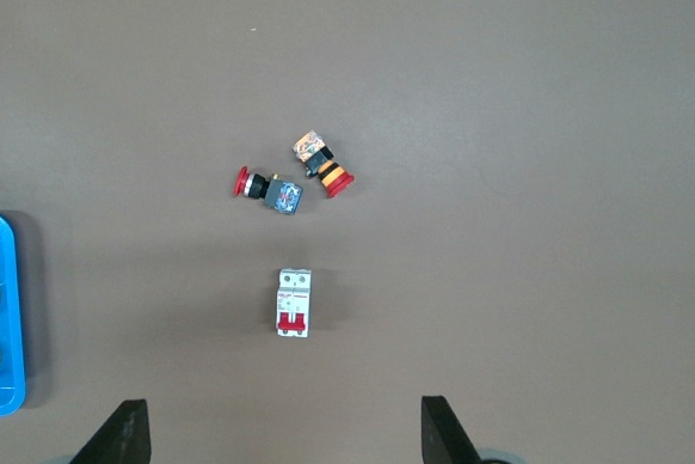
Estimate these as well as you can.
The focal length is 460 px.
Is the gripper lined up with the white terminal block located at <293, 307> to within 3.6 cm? No.
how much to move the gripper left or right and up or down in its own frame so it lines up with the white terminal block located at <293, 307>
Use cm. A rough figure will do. Move 1 cm left and 6 cm down.
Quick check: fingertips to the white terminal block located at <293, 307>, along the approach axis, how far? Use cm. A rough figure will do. Looks like 35 cm.
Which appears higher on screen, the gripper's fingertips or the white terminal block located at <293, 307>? In the photo, the white terminal block located at <293, 307> appears higher than the gripper's fingertips.
